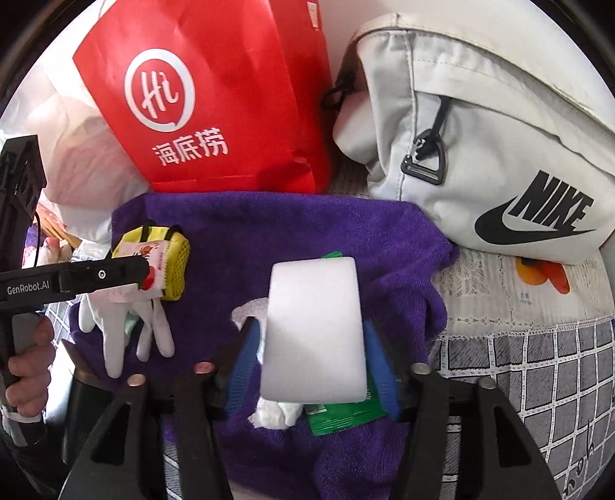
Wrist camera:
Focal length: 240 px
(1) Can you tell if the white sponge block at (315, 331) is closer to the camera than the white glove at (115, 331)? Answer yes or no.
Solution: Yes.
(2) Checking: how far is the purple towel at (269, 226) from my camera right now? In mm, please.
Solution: Approx. 207 millimeters.
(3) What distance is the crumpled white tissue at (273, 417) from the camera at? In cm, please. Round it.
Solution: Approx. 11 centimeters.
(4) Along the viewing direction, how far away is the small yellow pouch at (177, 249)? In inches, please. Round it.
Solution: Approx. 8 inches.
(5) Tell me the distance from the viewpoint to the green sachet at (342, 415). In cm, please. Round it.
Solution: Approx. 11 centimeters.
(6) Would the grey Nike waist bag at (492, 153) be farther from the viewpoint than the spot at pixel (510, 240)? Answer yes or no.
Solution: No.
